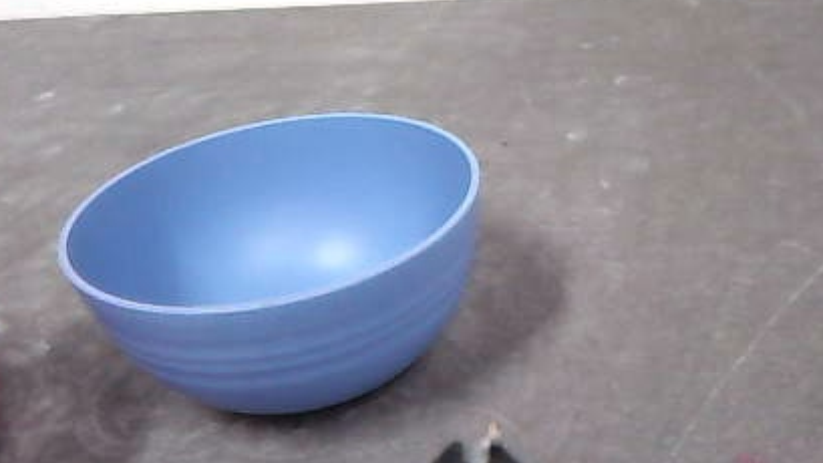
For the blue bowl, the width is 128 mm.
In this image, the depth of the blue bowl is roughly 386 mm.
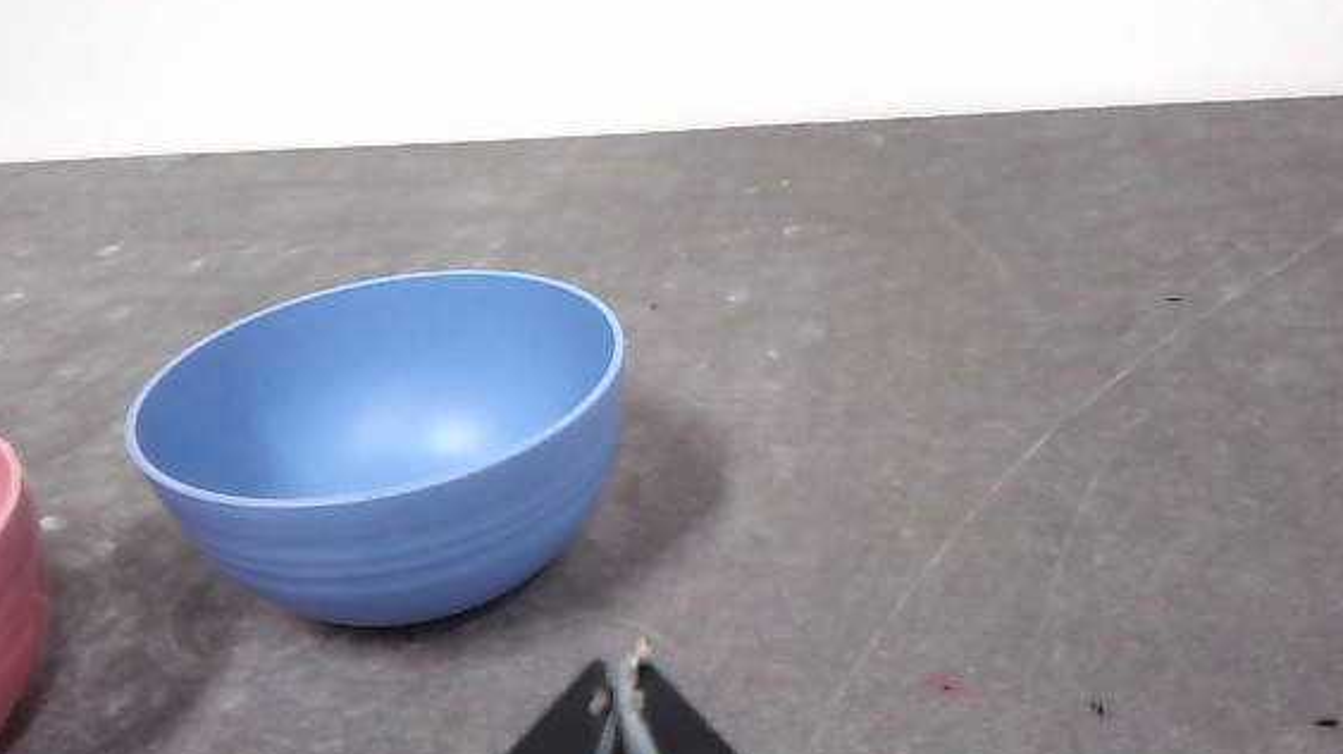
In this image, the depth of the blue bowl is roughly 387 mm.
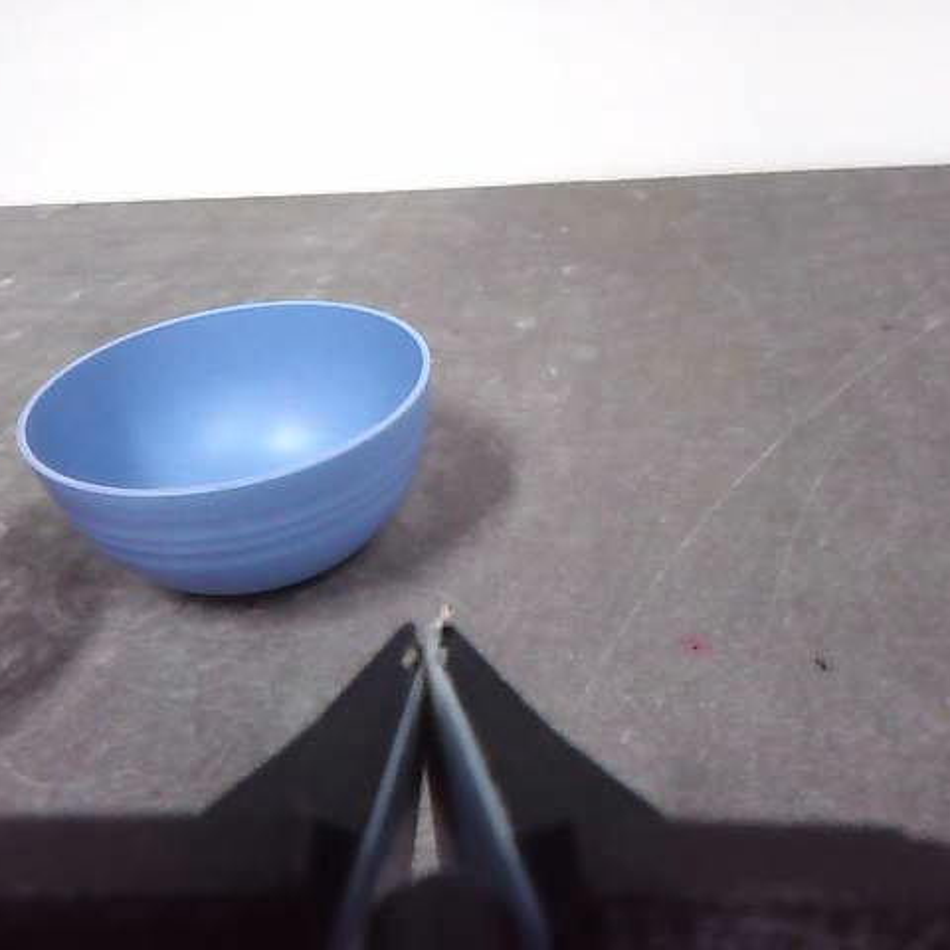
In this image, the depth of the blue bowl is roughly 388 mm.
